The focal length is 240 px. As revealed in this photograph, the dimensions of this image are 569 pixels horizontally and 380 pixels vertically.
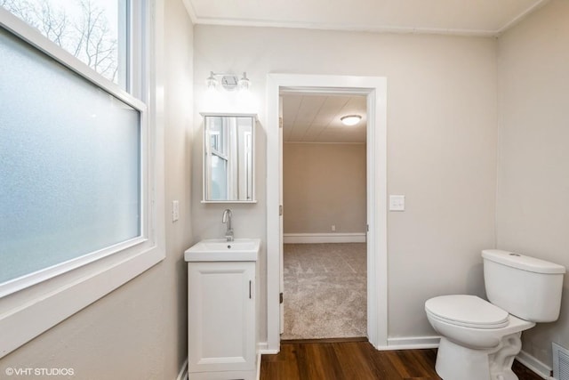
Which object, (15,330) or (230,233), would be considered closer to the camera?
(15,330)

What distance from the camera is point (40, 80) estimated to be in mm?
646

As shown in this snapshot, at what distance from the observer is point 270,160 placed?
6.01ft

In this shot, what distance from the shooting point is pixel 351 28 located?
1852 mm

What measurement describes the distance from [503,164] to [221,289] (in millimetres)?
2274

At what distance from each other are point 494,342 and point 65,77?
2.34m

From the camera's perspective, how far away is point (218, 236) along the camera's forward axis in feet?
5.96

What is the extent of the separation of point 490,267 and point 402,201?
722 millimetres

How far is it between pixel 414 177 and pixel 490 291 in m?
0.93

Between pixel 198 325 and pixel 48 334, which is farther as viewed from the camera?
pixel 198 325

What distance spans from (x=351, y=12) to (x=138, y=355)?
7.65 ft

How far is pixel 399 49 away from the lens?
6.23 feet

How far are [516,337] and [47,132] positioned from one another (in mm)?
2529

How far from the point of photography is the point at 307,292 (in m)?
2.85

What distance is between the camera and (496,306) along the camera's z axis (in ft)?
5.30

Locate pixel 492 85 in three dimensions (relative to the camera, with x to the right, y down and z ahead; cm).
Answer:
(166, -83, 193)

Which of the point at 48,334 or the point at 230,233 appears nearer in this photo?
the point at 48,334

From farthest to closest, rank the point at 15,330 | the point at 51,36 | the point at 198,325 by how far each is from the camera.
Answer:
the point at 198,325, the point at 51,36, the point at 15,330

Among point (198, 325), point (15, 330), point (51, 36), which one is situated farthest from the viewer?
point (198, 325)

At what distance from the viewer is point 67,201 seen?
734 mm

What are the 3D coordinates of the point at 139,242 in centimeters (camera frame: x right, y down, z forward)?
(-65, 23, 108)

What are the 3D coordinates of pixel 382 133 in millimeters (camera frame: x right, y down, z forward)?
(756, -431, 1867)

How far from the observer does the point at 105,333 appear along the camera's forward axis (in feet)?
2.75
